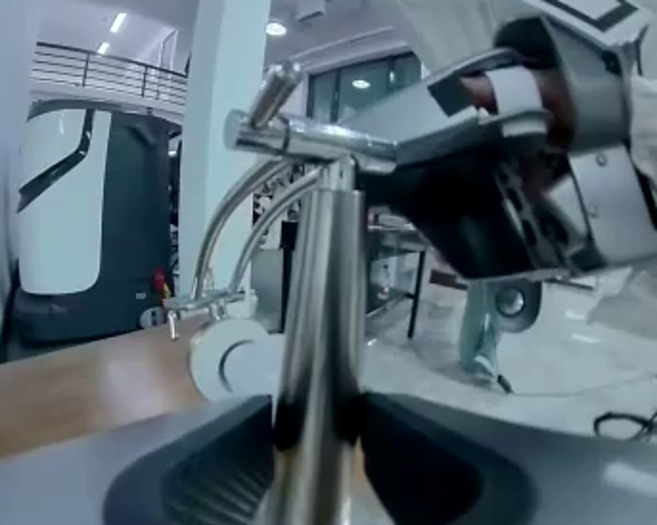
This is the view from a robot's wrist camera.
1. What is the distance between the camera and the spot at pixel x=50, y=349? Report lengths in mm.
845 mm
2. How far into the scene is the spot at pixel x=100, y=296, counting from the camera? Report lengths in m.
0.989 m
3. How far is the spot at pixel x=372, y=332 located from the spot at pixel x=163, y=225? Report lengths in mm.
1627 mm
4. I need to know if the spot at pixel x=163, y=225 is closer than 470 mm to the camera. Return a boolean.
false
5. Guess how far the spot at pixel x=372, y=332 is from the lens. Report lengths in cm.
217.0 cm
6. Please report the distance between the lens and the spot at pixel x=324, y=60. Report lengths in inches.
211.8 in
